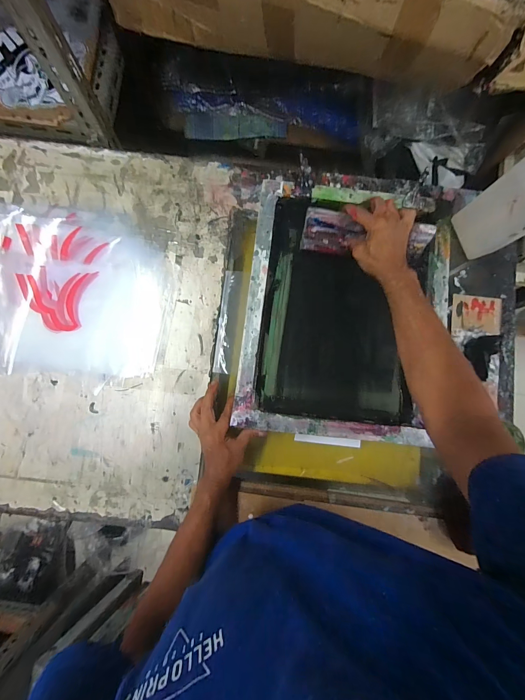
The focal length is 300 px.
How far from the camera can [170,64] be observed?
2.165ft

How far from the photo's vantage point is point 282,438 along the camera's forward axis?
0.587 meters

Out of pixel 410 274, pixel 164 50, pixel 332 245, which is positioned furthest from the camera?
pixel 164 50

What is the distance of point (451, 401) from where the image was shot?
1.239 ft

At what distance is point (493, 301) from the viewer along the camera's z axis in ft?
1.872

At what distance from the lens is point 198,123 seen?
759 mm

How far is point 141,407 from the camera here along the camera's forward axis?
0.549m

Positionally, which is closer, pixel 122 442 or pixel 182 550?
pixel 182 550

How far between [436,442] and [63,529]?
140.9 centimetres

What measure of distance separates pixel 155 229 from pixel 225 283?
0.575ft

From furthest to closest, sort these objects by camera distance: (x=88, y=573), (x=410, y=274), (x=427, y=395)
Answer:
(x=88, y=573) → (x=410, y=274) → (x=427, y=395)

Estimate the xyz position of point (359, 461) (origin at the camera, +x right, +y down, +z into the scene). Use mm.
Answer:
(188, 216, 571)

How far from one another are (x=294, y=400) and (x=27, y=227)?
1.927 feet

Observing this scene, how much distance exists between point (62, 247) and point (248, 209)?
363mm

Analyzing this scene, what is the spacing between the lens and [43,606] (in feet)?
2.882

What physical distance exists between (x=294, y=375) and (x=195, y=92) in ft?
2.345

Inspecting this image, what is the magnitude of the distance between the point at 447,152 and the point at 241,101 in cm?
50.0

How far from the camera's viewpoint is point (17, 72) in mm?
553

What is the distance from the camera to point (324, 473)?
576 mm

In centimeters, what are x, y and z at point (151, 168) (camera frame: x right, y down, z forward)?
(-22.1, -36.0, 58.8)

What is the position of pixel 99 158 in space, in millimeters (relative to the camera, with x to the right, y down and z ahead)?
(-324, -380, 586)

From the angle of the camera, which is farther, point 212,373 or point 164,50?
point 164,50

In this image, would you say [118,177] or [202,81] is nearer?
[118,177]
